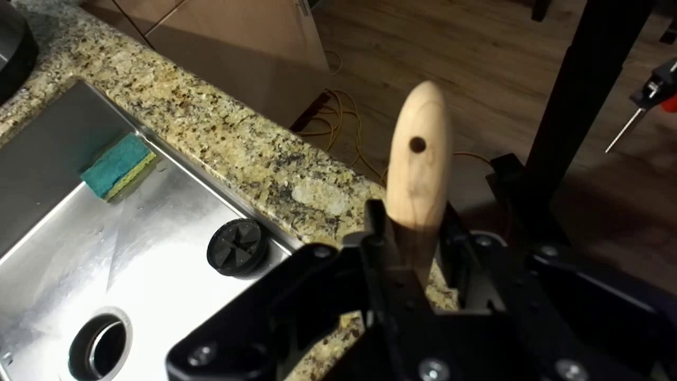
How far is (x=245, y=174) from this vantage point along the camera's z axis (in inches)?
16.62

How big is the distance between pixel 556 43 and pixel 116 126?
1465 mm

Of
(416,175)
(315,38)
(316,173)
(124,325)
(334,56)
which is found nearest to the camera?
(416,175)

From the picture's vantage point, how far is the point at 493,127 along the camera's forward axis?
133.0 centimetres

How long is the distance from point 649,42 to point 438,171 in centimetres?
168.8

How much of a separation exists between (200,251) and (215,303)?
0.279 ft

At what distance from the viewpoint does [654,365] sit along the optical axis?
97 millimetres

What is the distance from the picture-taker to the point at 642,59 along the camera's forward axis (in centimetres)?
133.3

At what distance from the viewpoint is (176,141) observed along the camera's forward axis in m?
0.468

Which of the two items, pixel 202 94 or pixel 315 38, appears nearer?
pixel 202 94

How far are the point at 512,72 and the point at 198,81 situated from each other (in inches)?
48.99

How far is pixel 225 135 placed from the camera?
455 millimetres

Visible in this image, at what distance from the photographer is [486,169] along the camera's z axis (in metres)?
1.274

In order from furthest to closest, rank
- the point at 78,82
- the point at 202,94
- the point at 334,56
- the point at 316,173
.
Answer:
the point at 334,56, the point at 78,82, the point at 202,94, the point at 316,173

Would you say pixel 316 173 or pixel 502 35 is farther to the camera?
pixel 502 35

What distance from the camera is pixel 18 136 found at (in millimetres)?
569

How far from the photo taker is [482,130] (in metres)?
1.333

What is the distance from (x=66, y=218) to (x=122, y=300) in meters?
0.199

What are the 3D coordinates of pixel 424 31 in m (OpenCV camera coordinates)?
(0.345, -0.656, 1.593)

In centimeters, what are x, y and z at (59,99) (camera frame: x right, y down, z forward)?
(-42.4, -13.9, 58.5)

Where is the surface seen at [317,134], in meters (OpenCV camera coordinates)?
(-0.091, -0.218, 1.475)

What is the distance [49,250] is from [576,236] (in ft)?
4.122

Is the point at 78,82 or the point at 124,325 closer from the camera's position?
the point at 124,325
